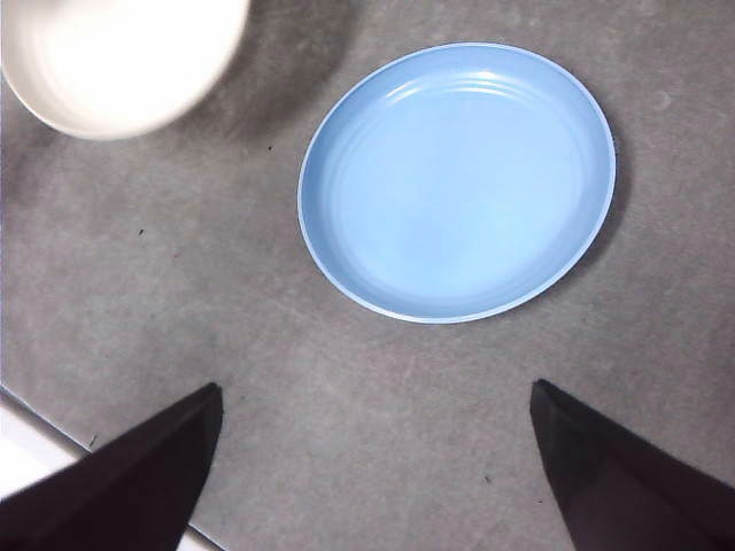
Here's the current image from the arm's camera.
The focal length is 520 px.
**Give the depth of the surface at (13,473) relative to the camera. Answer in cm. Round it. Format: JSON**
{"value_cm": 36}

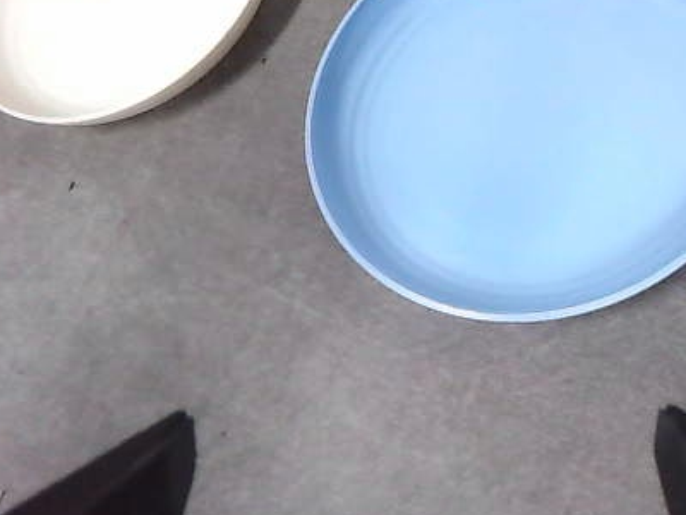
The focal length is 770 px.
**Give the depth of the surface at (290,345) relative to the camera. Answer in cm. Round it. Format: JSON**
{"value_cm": 35}

